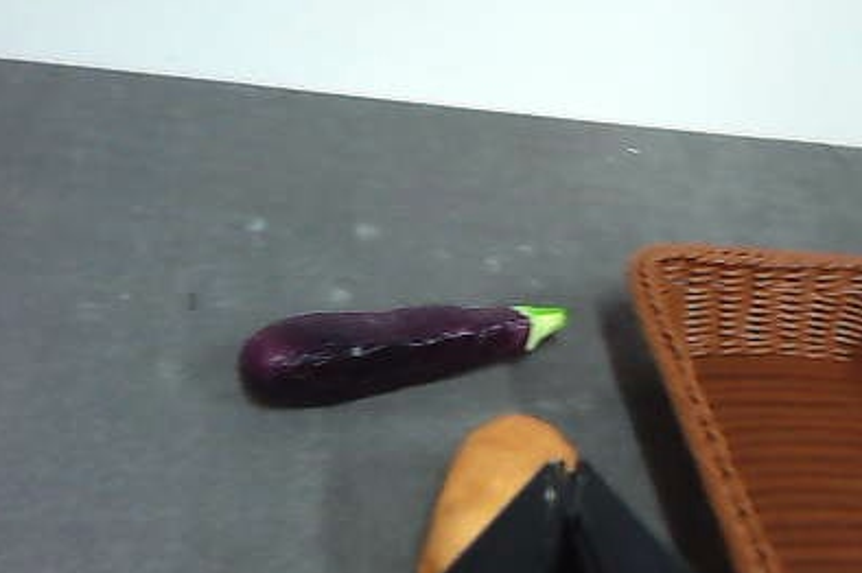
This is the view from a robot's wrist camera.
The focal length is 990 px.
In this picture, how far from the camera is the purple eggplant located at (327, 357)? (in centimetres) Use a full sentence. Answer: The z-distance from the camera to the purple eggplant located at (327, 357) is 46.1 centimetres.
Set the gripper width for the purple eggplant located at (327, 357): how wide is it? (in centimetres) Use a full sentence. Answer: The purple eggplant located at (327, 357) is roughly 3.8 centimetres across.
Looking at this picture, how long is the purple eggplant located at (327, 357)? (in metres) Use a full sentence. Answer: From one end to the other, the purple eggplant located at (327, 357) is roughly 0.156 metres.
